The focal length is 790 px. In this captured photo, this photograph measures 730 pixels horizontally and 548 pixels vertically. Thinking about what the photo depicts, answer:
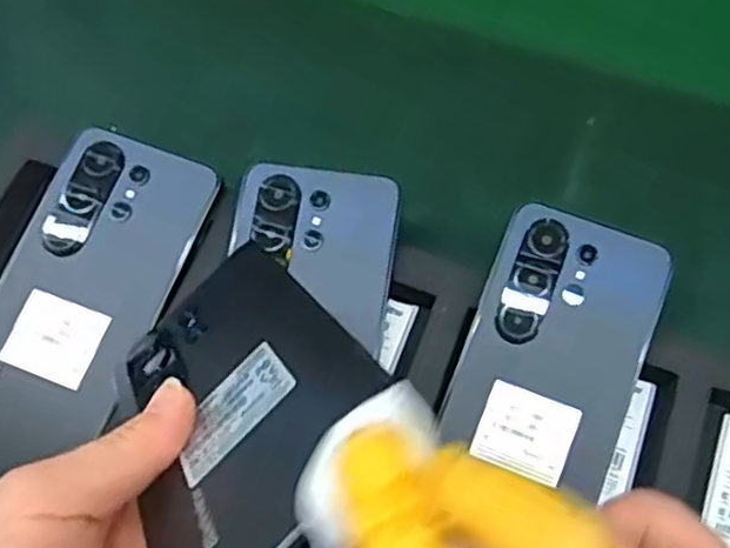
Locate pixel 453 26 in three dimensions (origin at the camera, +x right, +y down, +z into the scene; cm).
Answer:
(5.1, -14.1, 45.2)

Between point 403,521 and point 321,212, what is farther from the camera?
point 321,212

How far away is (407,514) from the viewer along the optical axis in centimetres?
16.3

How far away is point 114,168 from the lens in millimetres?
399

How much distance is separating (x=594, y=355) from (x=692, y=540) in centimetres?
17.2

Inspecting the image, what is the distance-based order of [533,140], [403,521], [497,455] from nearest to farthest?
[403,521], [497,455], [533,140]

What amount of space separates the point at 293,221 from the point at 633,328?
16.5 cm

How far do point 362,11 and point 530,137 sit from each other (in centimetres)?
12.2

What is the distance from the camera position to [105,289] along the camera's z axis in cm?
38.5

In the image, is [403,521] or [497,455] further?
[497,455]

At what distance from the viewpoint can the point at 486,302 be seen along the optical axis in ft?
1.181

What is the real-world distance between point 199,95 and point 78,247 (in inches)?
4.73

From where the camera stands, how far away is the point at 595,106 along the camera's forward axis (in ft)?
1.429

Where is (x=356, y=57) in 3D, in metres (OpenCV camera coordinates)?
(-0.004, -0.123, 0.456)

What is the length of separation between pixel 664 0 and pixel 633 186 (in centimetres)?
40.4

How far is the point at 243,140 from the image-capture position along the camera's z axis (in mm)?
457

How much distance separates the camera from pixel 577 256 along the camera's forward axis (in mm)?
359

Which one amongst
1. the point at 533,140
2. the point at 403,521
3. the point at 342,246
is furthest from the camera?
the point at 533,140

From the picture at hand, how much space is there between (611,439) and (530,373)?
4.5 cm

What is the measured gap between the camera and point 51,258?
15.40 inches

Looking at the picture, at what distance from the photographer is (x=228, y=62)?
1.525ft

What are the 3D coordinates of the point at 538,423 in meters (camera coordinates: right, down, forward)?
(0.077, 0.066, 0.345)

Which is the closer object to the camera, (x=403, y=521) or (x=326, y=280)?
(x=403, y=521)
